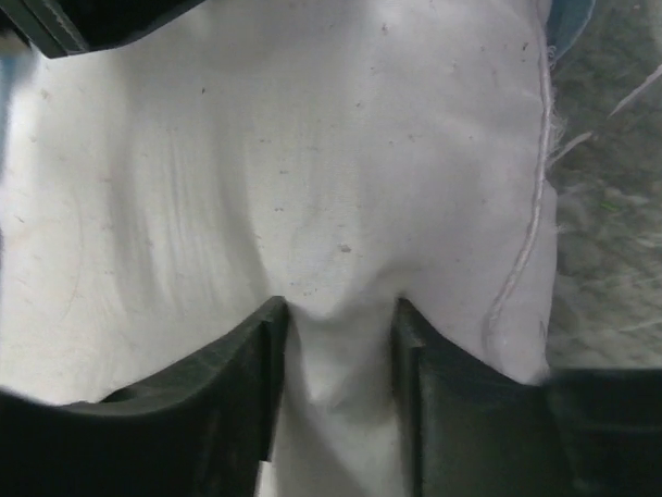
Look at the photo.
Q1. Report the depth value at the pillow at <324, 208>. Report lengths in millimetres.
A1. 141 millimetres or so.

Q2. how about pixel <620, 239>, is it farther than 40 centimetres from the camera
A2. No.

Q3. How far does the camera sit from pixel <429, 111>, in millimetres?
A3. Roughly 140 millimetres.

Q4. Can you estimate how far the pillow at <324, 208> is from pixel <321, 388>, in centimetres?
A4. About 5.3 centimetres.

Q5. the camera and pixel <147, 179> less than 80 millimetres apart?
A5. No.

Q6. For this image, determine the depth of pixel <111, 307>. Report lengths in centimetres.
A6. 15.9 centimetres, roughly.

